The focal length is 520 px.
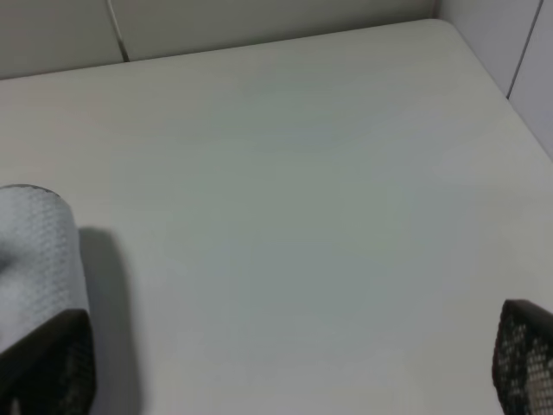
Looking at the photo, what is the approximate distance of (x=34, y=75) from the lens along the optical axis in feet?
2.111

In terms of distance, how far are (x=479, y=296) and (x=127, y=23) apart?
49.2 cm

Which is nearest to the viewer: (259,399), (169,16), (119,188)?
(259,399)

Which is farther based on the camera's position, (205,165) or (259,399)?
(205,165)

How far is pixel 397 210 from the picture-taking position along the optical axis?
483mm

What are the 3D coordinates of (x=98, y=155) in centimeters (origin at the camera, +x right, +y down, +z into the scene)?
(-18.6, -5.6, 54.4)

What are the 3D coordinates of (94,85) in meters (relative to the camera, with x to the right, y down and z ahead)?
(-0.216, -0.146, 0.624)

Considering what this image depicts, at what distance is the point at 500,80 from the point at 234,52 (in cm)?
31.3

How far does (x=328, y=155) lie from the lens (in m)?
0.534

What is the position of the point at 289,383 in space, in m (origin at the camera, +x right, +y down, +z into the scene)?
(0.007, 0.126, 0.382)

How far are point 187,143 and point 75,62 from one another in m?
0.218

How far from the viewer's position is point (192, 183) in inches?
20.23

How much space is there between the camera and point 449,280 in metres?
0.433

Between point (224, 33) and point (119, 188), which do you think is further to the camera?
point (224, 33)

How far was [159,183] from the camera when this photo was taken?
0.515m

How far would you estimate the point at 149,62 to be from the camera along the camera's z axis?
0.647 meters

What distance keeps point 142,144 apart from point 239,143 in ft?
0.336

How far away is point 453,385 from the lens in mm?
377

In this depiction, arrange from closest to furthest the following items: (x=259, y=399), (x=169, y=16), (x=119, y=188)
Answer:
(x=259, y=399) → (x=119, y=188) → (x=169, y=16)

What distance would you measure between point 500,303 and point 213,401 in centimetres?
23.3

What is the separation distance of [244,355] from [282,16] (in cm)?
44.1

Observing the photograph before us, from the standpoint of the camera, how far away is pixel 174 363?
395 mm

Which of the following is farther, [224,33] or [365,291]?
[224,33]
